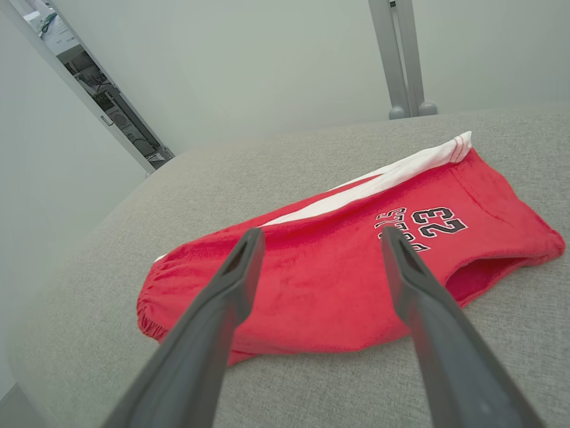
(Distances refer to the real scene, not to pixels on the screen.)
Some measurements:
Distance (pixel (x=367, y=404), pixel (x=78, y=341)): 35.8 centimetres.
pixel (x=567, y=226) distance to camera: 19.1 centimetres.
depth at pixel (x=16, y=41): 79.9 centimetres.
pixel (x=177, y=43) camera distance: 86.5 centimetres.
pixel (x=367, y=404) depth value: 18.0 centimetres.
farthest of pixel (x=336, y=124) and pixel (x=78, y=341): Pixel (x=336, y=124).
